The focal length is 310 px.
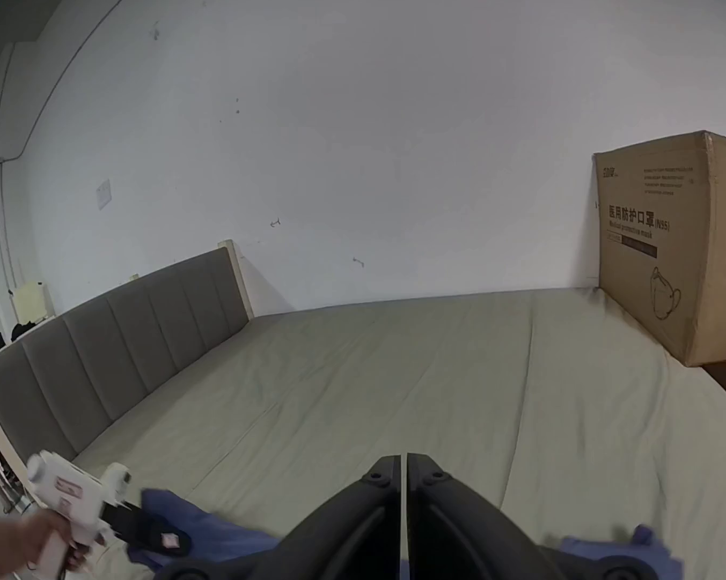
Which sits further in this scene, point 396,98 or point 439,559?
point 396,98

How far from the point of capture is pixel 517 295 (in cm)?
97.7

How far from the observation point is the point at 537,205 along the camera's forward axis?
3.097ft

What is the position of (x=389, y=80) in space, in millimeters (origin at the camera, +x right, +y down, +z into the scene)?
(73, -780, 969)

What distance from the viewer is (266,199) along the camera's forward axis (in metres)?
1.25

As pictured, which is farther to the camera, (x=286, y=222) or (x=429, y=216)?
(x=286, y=222)

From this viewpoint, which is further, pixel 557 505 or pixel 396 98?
pixel 396 98

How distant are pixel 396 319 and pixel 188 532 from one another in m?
0.81

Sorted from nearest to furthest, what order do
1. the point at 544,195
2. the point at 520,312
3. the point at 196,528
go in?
the point at 196,528 < the point at 520,312 < the point at 544,195

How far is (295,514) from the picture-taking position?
334 mm

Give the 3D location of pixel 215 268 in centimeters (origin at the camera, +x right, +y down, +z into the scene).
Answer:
(-63.6, -10.6, 123.5)

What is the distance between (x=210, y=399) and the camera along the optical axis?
713 mm

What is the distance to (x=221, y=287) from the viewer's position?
4.120 feet

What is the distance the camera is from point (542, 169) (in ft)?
2.96

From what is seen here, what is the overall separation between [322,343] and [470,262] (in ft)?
2.00

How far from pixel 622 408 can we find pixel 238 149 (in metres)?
1.56

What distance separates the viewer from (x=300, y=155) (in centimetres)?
115.5

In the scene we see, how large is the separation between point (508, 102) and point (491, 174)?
0.28 m

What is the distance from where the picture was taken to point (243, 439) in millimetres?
522

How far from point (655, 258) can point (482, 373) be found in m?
0.56

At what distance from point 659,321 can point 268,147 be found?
1.48m

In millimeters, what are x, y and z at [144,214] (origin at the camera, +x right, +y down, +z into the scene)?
(-1320, -492, 1526)

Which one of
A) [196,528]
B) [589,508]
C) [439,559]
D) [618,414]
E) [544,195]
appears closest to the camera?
[439,559]
